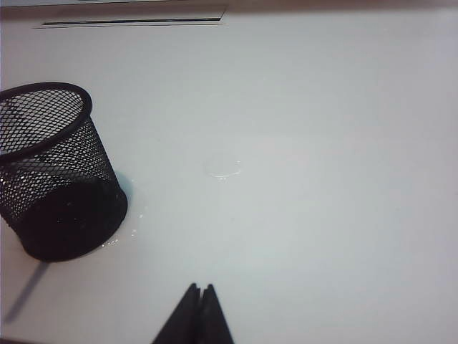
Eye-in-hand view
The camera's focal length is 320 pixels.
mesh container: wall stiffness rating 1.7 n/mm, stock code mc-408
how far is the hand from the holder at pixel x=59, y=179 at the finger tips
No need to be exact.
6 inches
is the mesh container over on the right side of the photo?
no, it's on the left
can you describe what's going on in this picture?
a black mesh container stands on the left of a pale, mostly empty surface. a dark pointed tip, probably part of the gripper, pokes in at the bottom, and there's a thin dark strip near the top left.
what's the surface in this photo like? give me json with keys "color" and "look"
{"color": "white", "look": "smooth and slightly shiny"}
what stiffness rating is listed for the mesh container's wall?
the listed wall stiffness rating is 1.7 n/mm.
